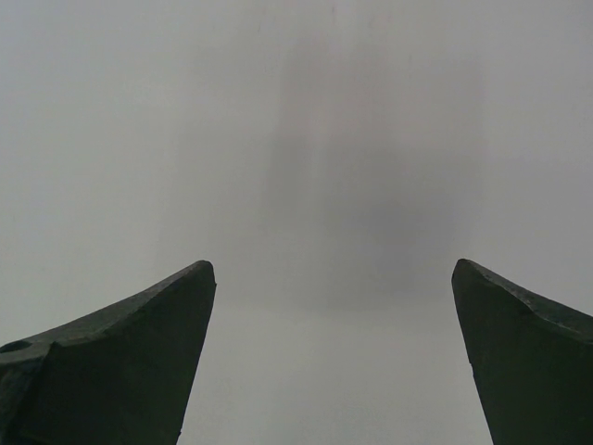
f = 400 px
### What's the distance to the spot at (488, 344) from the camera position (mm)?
110

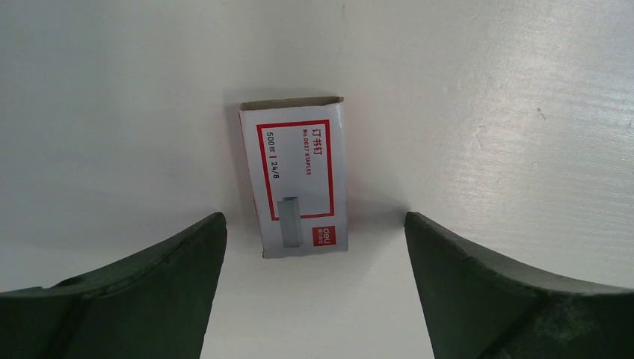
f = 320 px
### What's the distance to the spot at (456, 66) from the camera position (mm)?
121

